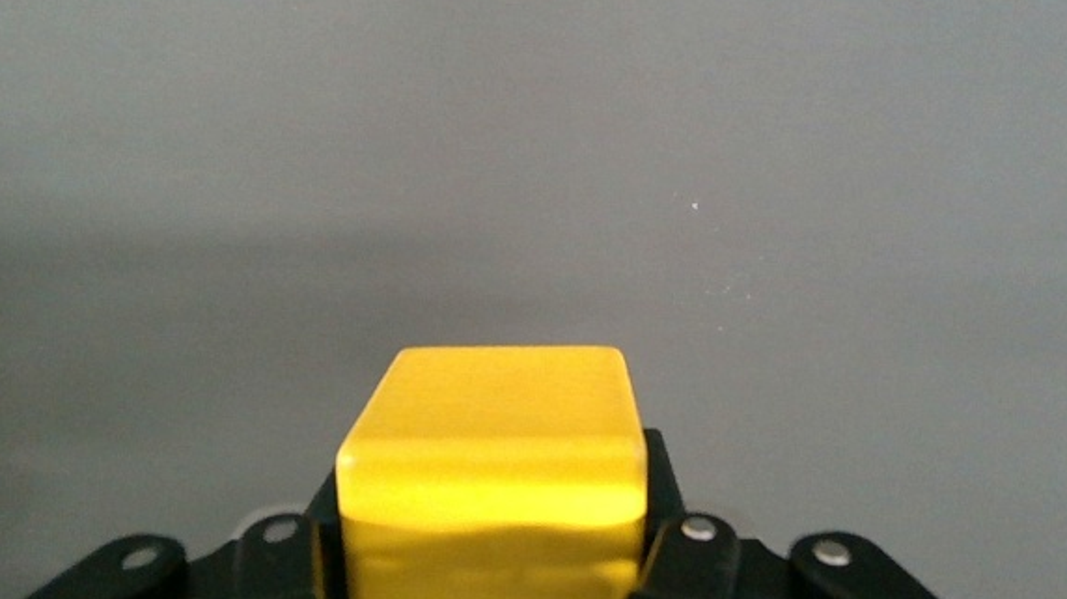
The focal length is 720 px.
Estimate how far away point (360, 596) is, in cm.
11.3
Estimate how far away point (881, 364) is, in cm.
57.6
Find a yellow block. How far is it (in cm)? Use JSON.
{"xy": [491, 465], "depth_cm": 10.9}
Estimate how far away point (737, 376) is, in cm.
58.0
